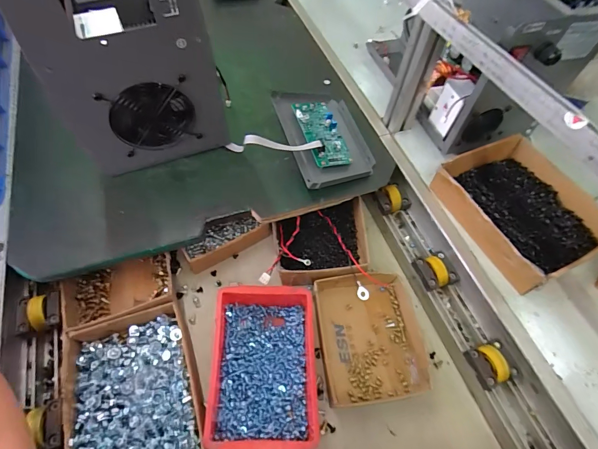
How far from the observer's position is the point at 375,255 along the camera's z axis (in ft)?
2.033

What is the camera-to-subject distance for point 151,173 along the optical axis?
0.572m

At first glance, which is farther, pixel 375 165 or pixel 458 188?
pixel 375 165

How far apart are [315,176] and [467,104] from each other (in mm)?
258

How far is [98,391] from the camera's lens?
0.449 metres

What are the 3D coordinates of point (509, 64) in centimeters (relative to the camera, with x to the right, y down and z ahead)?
(22.6, -17.1, 38.3)

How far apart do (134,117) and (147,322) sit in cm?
29.0

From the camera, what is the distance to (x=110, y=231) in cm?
51.7

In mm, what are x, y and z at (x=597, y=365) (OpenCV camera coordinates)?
(384, 182, 459)

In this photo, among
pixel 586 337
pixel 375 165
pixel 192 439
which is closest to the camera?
pixel 192 439

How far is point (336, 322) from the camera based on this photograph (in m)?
0.543

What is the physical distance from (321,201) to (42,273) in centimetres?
39.8

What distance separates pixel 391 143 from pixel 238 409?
507 mm

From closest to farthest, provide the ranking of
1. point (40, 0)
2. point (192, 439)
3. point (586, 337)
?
point (40, 0) → point (192, 439) → point (586, 337)

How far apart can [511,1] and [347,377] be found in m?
0.611

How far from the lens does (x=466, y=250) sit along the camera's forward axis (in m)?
0.554

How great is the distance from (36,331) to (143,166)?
27.2 centimetres

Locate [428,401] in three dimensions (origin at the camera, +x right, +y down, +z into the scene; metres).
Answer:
(0.181, 0.247, 0.500)

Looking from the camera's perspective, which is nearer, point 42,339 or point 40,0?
point 40,0

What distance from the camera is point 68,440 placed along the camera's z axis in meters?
0.408

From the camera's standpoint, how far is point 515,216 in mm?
545

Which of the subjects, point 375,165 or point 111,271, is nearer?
point 111,271

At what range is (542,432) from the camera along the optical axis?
0.453 m
